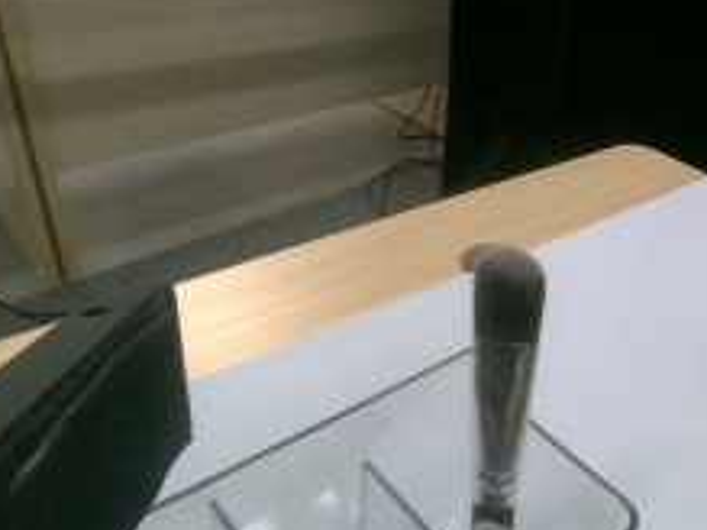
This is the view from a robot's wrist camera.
Prompt: What depth would a depth sensor at the camera report for the surface at (59, 169), in mm?
Response: 1377 millimeters

Prompt: Tell me the distance from the viewpoint to the surface at (476, 224). Report lengths in mm.
Response: 480 millimeters

Prompt: Which of the two, the surface at (301, 166) or the surface at (282, 447), is further from the camera?
Response: the surface at (301, 166)

Prompt: For this image, determine the depth of the surface at (618, 211). Report lengths in mm.
Response: 497 millimeters

Prompt: Estimate the extra distance from the camera to the surface at (644, 195) compared with the surface at (398, 437). Report lengths in mm.
Response: 338 millimeters

